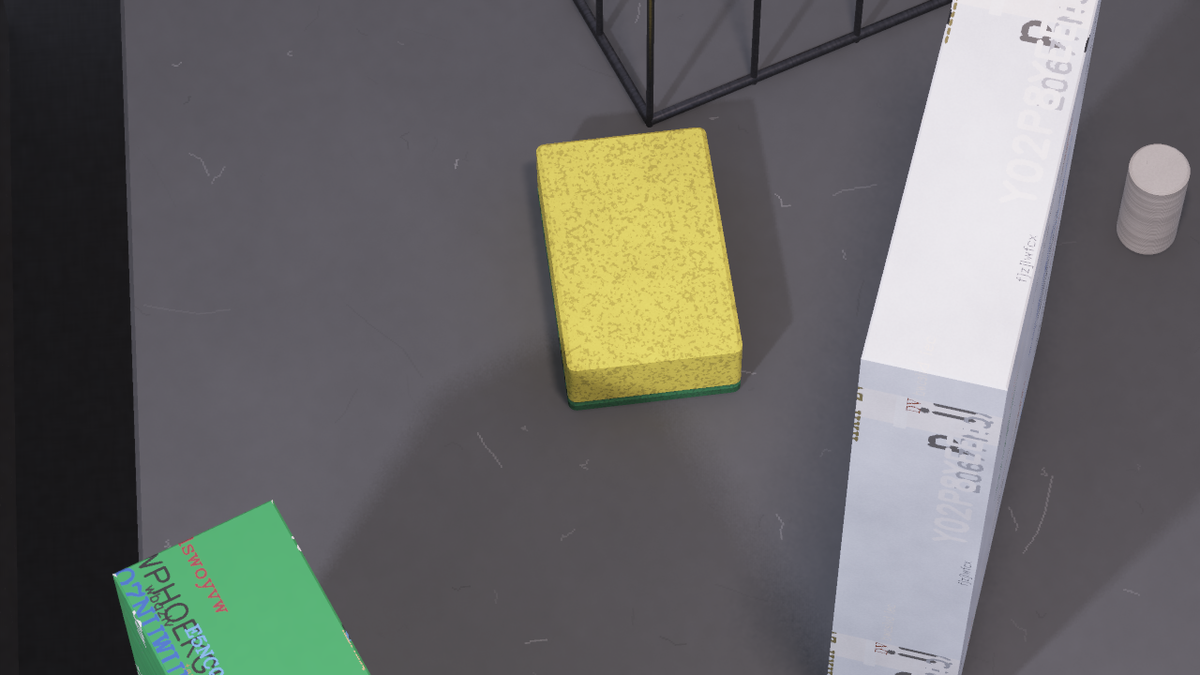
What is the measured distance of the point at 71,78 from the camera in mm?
2662

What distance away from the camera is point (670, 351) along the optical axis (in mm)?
1601

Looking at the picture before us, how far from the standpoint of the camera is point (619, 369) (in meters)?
1.603

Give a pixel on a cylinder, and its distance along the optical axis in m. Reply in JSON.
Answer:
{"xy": [1152, 199], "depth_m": 1.627}

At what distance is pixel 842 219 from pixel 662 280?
0.335ft

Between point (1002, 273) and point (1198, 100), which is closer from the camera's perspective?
point (1002, 273)

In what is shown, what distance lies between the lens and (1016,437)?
1.621 metres

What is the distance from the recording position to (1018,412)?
156.7cm

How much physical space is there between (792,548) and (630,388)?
0.318ft

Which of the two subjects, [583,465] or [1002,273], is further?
[583,465]

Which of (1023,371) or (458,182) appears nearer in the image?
(1023,371)

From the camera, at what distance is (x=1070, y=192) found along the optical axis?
1.683m

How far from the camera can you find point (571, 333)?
1.606 m

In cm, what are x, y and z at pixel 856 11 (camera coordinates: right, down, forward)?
(11.4, -14.4, 170.3)

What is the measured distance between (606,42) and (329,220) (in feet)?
0.495

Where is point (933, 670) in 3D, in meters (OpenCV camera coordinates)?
(0.130, 0.130, 1.499)

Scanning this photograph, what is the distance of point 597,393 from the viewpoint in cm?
161.7

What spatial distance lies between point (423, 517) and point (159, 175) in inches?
8.19
